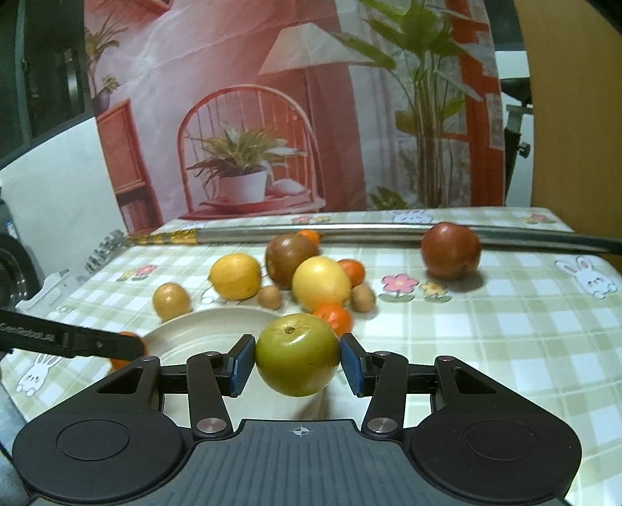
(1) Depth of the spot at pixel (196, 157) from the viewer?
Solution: Depth: 76.6 cm.
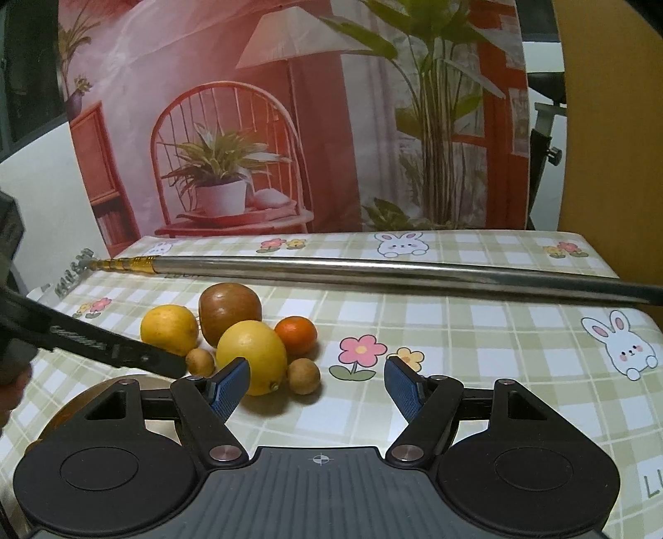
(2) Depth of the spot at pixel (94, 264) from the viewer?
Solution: Depth: 55.2 cm.
